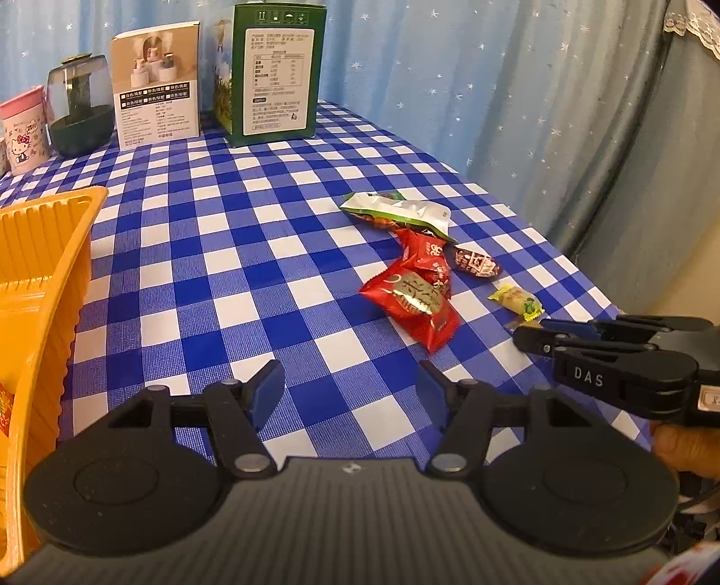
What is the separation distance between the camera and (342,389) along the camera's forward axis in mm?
193

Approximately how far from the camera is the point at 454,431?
7.0 cm

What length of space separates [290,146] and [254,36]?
0.550ft

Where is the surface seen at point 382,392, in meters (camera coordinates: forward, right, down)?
(0.195, 0.020, 0.065)

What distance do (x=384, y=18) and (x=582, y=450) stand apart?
849 millimetres

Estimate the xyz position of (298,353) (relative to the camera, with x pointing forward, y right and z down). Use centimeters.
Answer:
(20.8, -3.3, 4.3)

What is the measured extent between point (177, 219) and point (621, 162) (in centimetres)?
130.0

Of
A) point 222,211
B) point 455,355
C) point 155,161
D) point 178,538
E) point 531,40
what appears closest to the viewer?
point 178,538

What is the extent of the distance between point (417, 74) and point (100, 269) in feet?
2.638

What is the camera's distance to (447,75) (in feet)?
2.363

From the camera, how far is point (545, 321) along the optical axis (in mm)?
223

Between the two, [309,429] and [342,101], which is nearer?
[309,429]

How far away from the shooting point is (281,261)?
26.7cm

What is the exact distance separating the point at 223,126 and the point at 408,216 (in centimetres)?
32.9

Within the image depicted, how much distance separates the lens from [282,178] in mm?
361

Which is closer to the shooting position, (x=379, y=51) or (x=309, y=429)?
(x=309, y=429)

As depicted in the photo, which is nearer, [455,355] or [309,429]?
[309,429]

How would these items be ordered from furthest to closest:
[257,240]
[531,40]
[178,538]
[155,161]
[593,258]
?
[593,258]
[531,40]
[155,161]
[257,240]
[178,538]

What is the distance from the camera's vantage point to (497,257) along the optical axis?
316 millimetres

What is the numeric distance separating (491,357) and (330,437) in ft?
0.421

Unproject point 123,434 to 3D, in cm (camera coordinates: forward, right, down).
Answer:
(5.9, -5.3, 3.5)

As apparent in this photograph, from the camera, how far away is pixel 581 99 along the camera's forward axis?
72.8 centimetres

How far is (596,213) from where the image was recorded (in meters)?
0.995
